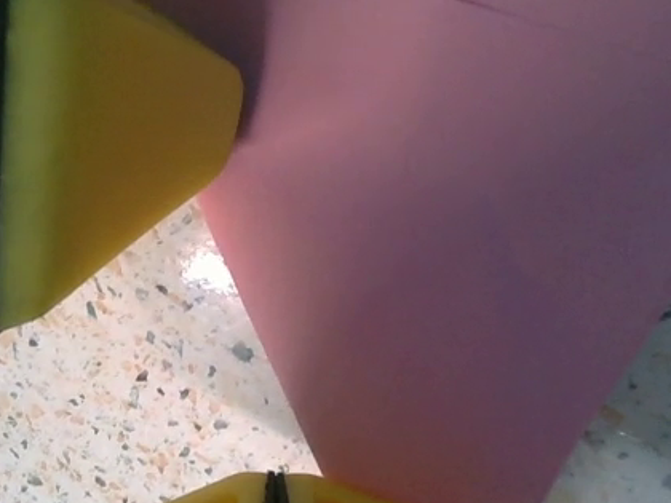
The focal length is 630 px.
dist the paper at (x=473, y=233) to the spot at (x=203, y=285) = 4.4 cm.
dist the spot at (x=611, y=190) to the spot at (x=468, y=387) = 3.1 cm.
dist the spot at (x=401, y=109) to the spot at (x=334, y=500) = 5.0 cm.
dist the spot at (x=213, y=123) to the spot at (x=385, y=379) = 4.3 cm.
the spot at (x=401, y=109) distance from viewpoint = 7.9 cm.
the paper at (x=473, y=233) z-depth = 8.0 cm.
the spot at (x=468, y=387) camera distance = 8.6 cm.
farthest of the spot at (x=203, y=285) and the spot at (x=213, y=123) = The spot at (x=203, y=285).
